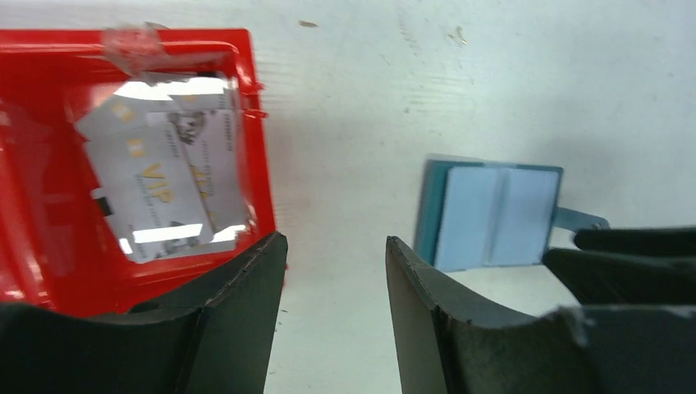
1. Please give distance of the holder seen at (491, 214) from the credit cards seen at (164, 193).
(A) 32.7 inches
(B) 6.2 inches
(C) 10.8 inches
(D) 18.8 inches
C
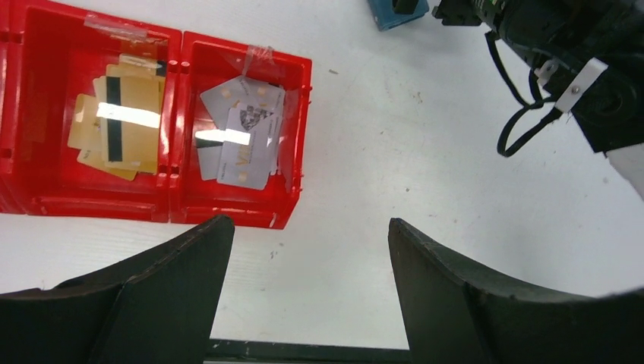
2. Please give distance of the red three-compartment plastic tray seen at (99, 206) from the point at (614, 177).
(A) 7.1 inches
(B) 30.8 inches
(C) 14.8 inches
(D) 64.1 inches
B
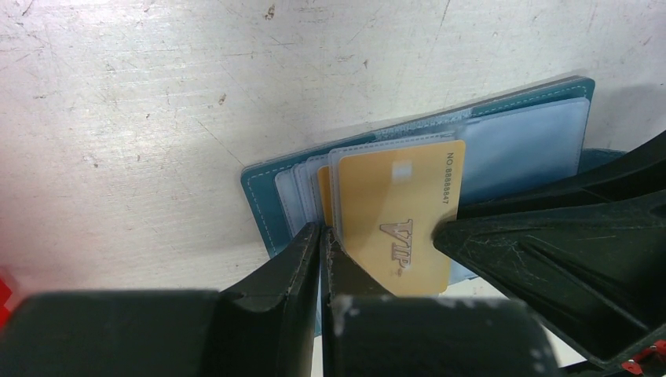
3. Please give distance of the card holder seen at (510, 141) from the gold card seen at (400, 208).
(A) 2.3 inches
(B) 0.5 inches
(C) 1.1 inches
A
